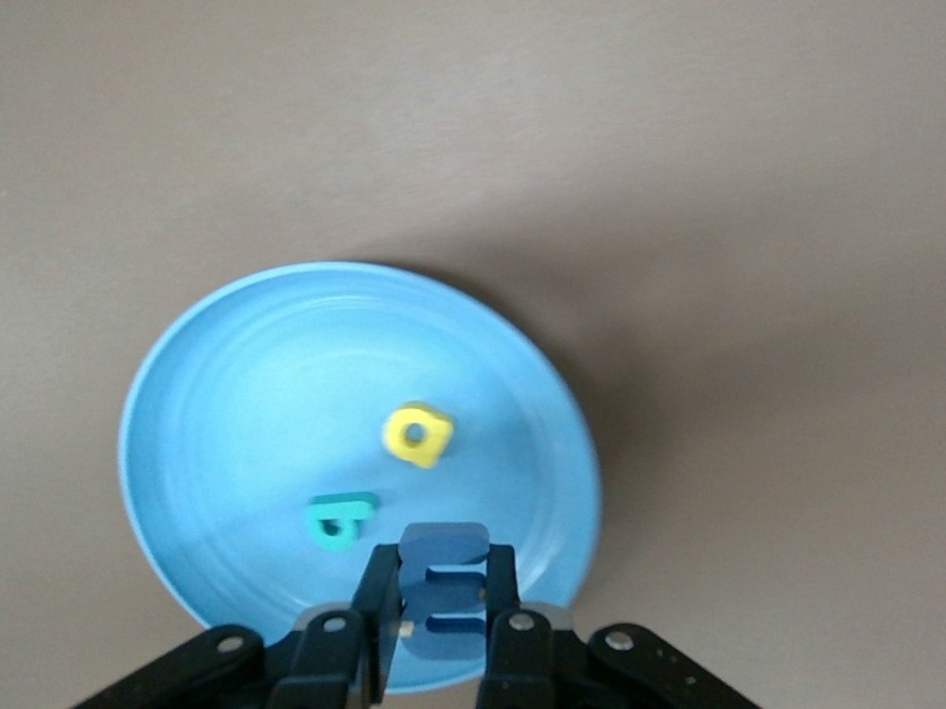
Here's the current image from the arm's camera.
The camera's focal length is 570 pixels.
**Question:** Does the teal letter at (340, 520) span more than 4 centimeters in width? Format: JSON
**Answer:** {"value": false}

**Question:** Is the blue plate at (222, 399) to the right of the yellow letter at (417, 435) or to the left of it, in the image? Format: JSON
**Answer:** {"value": "left"}

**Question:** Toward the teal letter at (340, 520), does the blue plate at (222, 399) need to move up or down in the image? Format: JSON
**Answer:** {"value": "down"}

